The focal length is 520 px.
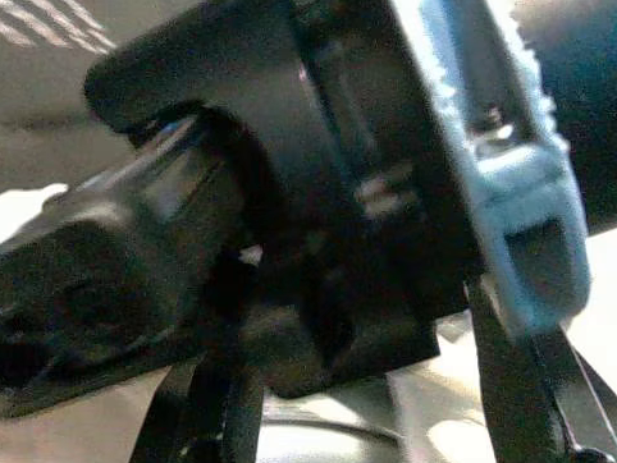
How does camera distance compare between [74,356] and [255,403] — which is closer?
[74,356]

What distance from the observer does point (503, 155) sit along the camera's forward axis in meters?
0.056

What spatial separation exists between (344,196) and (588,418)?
41 mm

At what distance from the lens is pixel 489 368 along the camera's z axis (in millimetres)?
87

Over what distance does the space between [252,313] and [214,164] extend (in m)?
0.018

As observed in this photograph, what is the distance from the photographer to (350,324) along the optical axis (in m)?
0.067

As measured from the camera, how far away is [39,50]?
10.05 inches

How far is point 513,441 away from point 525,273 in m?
0.031

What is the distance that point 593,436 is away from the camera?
0.206 feet

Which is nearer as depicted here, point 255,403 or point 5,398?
point 5,398

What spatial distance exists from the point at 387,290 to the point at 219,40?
0.037 metres

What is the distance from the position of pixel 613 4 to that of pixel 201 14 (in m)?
0.052

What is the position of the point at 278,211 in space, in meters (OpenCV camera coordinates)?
(-0.004, -0.002, 0.063)

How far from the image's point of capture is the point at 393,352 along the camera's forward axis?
0.233 feet

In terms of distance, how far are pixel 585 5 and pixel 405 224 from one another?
36 millimetres

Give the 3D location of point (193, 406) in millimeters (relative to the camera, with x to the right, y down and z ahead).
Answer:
(-15, 23, 70)

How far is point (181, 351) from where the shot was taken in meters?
0.071

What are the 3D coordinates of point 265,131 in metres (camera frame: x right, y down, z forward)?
(-0.005, -0.012, 0.061)

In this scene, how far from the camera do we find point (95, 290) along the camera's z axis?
53 mm

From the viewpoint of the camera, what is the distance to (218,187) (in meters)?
0.061

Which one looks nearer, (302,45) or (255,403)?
(302,45)
